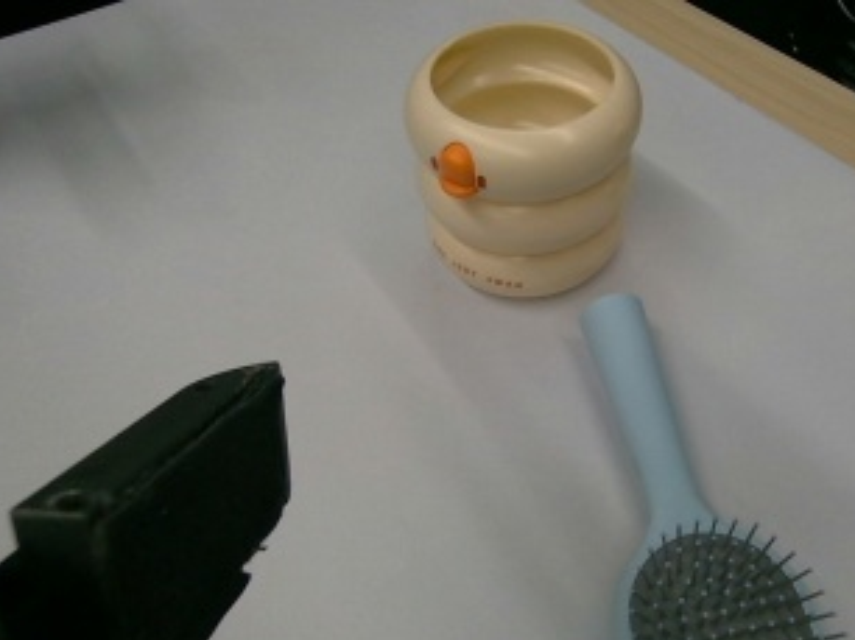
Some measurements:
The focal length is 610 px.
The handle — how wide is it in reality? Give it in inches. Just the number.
0.9
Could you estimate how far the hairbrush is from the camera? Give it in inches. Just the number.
8.1
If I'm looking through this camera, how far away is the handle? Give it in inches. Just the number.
10.7
